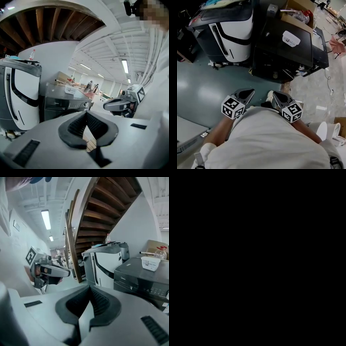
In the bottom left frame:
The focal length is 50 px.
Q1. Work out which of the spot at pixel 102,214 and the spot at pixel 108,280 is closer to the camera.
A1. The spot at pixel 108,280.

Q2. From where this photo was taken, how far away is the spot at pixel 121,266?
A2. 48.5 cm.

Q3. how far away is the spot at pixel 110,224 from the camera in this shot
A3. 147.9 cm.

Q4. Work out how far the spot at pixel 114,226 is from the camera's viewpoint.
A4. 142.9 cm.

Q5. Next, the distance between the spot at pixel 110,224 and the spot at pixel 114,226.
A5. 17.7 cm.

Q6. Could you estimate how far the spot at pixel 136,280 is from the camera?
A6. 27.2 cm.

